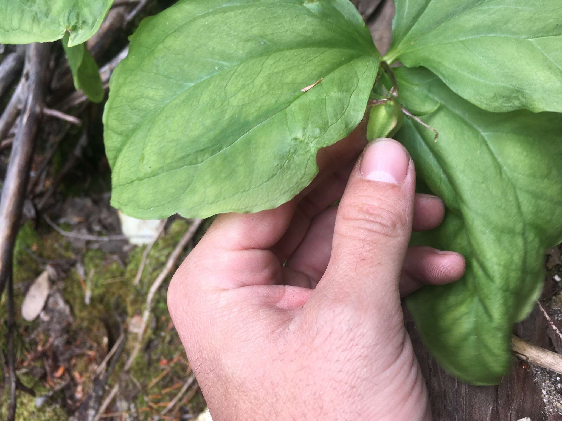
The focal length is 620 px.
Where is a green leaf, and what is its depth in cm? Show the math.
Pixel: (84, 71)
Opposite edges: (65, 33), (99, 101)
Span in the image = sqrt((99 - 65)^2 + (101 - 33)^2) = 76 px
Actual span: about 3.5 cm
Distance from the camera = focal length * actual span / span in the image = 620 * 3.5 / 76 = 28.6 cm
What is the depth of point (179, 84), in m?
0.236
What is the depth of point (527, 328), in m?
0.265
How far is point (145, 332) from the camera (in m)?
0.377
